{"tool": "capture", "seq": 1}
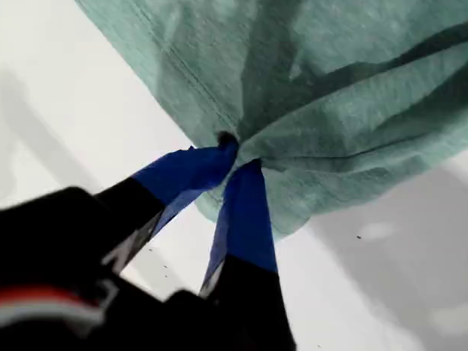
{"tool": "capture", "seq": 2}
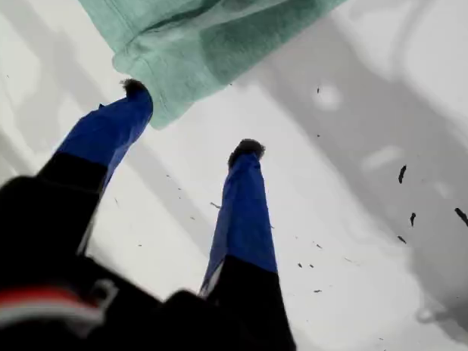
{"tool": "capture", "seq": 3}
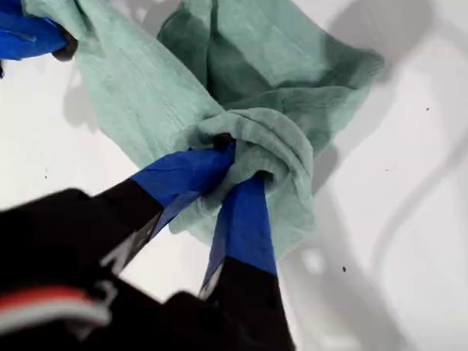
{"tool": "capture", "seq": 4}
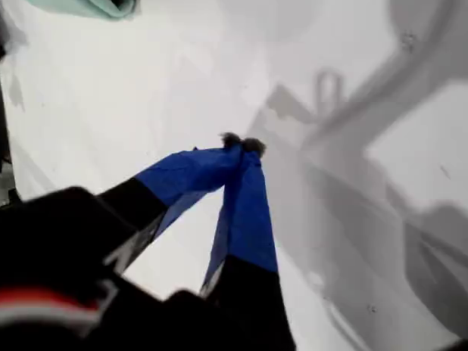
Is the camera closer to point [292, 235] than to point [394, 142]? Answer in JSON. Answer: {"value": false}
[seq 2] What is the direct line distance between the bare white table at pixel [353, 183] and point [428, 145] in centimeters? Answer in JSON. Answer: {"value_cm": 4.6}
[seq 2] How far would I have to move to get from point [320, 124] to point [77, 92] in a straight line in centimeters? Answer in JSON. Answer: {"value_cm": 18.7}
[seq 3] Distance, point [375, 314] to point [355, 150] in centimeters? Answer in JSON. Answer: {"value_cm": 10.9}
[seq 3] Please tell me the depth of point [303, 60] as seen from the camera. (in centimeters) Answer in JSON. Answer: {"value_cm": 22.9}
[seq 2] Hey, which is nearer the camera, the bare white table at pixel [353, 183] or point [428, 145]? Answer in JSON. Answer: {"value": "point [428, 145]"}
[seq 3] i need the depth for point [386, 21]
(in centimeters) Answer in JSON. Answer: {"value_cm": 22.3}
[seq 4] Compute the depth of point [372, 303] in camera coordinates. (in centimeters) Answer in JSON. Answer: {"value_cm": 16.0}
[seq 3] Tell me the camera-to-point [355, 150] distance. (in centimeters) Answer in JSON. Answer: {"value_cm": 24.0}
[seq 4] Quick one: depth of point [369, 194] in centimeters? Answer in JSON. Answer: {"value_cm": 15.1}
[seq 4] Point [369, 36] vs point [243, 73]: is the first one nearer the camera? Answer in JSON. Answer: {"value": true}
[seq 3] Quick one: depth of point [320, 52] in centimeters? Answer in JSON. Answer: {"value_cm": 22.9}
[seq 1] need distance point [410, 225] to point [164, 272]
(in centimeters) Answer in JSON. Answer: {"value_cm": 16.2}
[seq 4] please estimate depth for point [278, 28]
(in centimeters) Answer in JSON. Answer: {"value_cm": 16.7}
